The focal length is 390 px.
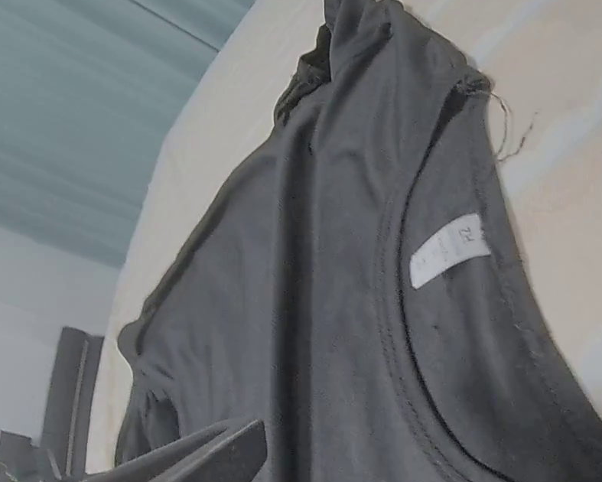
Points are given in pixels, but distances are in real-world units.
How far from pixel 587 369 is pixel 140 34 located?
180.8 centimetres

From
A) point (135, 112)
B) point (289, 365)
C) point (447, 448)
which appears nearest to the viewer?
point (447, 448)

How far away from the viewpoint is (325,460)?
0.169m

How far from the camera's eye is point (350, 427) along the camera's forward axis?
0.161m

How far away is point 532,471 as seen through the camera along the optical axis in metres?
0.089

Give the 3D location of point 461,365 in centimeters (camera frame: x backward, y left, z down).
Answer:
(-12.3, -5.2, 4.3)

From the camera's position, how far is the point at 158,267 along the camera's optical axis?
65.5 centimetres

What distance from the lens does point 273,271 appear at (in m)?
0.245

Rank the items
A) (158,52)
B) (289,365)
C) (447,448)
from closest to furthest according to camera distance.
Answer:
(447,448) < (289,365) < (158,52)

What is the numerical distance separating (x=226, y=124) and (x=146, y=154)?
1.528 meters

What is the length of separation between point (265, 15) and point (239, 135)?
45.8cm

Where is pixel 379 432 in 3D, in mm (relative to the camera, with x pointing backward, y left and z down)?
(-146, -27, 75)

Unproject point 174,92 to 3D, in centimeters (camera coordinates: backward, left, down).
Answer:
(-170.8, 57.3, -62.7)

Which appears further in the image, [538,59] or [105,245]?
[105,245]

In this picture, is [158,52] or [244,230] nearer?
[244,230]

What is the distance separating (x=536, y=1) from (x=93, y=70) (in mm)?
1877

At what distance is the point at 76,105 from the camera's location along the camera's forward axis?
1.732m

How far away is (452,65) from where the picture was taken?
6.77 inches

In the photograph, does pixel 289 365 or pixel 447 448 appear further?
pixel 289 365

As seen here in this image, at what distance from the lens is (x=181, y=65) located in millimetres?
1614

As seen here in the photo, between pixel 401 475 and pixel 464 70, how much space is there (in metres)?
0.176

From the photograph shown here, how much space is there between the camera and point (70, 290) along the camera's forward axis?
93.84 inches

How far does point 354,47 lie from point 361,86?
42 mm
